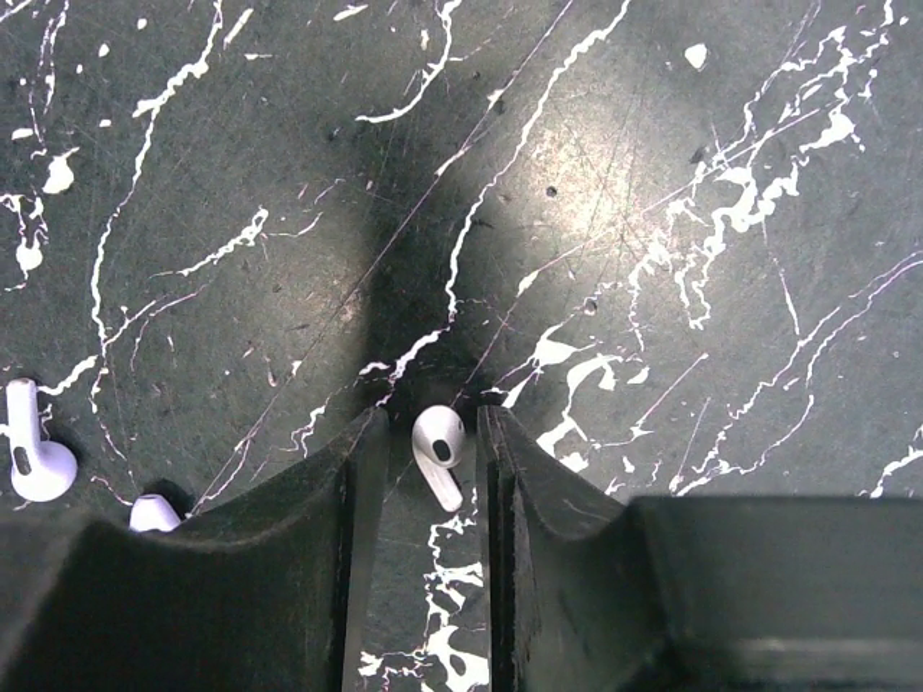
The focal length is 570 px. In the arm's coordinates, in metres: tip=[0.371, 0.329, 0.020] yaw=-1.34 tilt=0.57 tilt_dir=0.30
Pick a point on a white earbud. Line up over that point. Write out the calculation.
White earbud: at (439, 450)
Going straight down, the gripper lands at: (431, 415)
Offset right in the image: about 0.003 m
Offset up in the image: about -0.007 m
Image right, in the arm's axes = (cos(yaw), sin(yaw)) = (cos(-1.34), sin(-1.34)) = (0.229, -0.973)
Image up, in the arm's axes = (-sin(yaw), cos(yaw)) = (0.973, 0.229)
Move = offset right * image right + offset up * image up = 0.003 * (0.229, -0.973) + (-0.007) * (0.973, 0.229) = (-0.006, -0.005) m
Goal = tip + move = (0.371, 0.329) + (-0.006, -0.005) = (0.365, 0.324) m
Length of the move = sqrt((-0.006)^2 + (-0.005)^2) = 0.008 m
Lined up before the move (within 0.02 m)? 0.008 < 0.02, so yes
